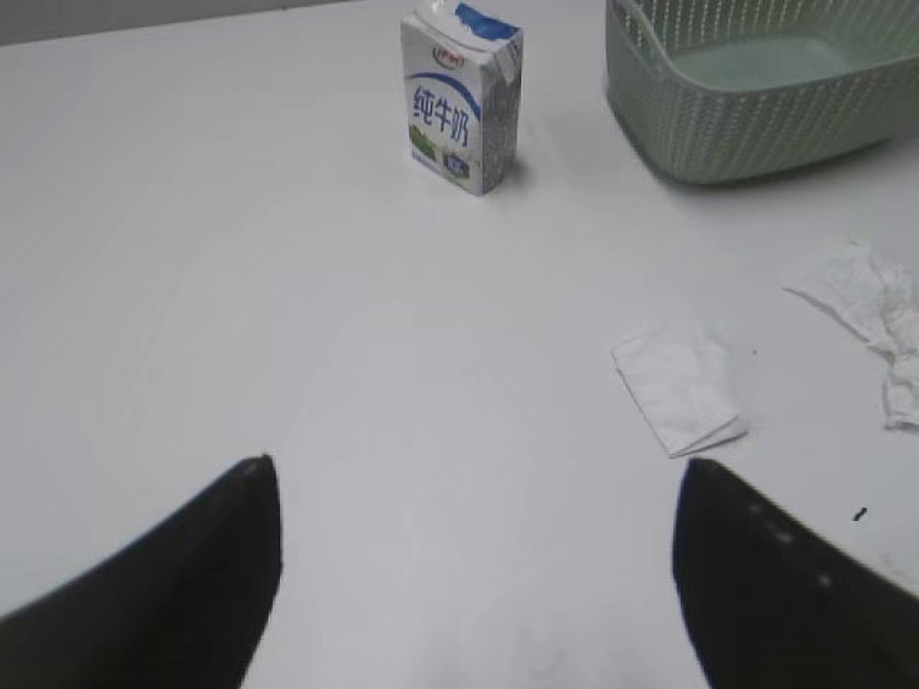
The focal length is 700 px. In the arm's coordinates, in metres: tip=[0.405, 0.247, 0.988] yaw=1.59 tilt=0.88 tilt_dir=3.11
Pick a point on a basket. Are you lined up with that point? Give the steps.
Basket: pixel (793, 106)
Going straight down, the gripper lands at: (432, 637)
Gap right in the image ≈ 0.188 m
Gap up in the image ≈ 0.264 m
Image right, in the arm's axes = (cos(yaw), sin(yaw)) = (cos(1.59), sin(1.59)) = (-0.019, 1.000)
Image up, in the arm's axes = (-sin(yaw), cos(yaw)) = (-1.000, -0.019)
Move = gap right × image right + gap up × image up = 0.188 × (-0.019, 1.000) + 0.264 × (-1.000, -0.019) = (-0.268, 0.183) m
New position = tip + move = (0.405, 0.247) + (-0.268, 0.183) = (0.137, 0.430) m
Length of the move = √((-0.268)² + 0.183²) = 0.325 m
Lined up (within 0.02 m)? 0.325 ≥ 0.02, so no
